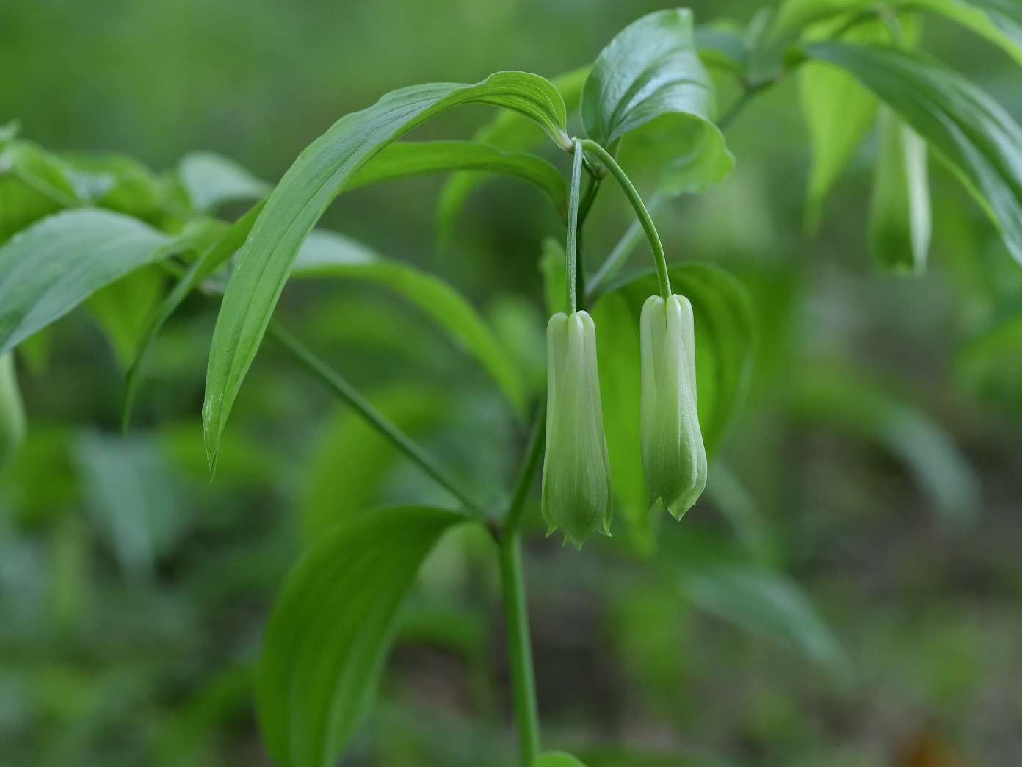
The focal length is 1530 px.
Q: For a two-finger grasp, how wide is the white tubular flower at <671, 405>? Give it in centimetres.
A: approximately 0.6 cm
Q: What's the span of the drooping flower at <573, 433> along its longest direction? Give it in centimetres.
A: approximately 2.3 cm
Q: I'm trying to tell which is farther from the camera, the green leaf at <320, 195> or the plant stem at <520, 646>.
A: the plant stem
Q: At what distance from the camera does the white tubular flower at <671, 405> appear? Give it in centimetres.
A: approximately 15.6 cm
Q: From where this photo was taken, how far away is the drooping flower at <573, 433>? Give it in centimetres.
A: approximately 15.5 cm
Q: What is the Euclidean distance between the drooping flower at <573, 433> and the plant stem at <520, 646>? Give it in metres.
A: approximately 0.055 m
